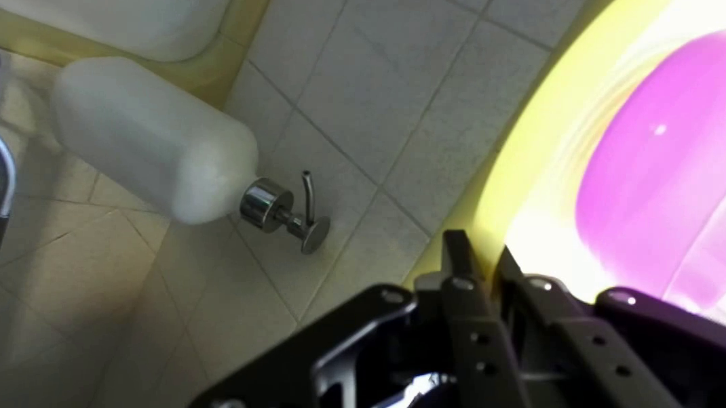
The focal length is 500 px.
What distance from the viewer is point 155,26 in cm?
39.0

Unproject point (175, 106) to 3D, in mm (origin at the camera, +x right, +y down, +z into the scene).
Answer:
(-118, -61, 319)

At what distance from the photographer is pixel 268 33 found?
396mm

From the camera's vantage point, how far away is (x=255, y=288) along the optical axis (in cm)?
36.4

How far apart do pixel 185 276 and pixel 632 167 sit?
379mm

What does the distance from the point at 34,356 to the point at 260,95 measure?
32.9 cm

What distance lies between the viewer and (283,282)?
0.343 meters

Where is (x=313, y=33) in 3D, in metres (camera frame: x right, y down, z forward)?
(-0.034, -0.120, 0.355)

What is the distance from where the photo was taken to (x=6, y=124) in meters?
0.353

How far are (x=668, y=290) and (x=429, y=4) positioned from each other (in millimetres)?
197

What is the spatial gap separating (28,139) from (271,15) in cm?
19.8

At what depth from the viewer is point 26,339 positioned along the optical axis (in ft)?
1.495

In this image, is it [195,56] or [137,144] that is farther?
[195,56]

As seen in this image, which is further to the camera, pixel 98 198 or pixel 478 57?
pixel 98 198

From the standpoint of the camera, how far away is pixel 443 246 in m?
0.157

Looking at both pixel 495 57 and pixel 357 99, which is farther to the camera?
pixel 357 99

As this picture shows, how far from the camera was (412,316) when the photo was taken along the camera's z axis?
118 mm
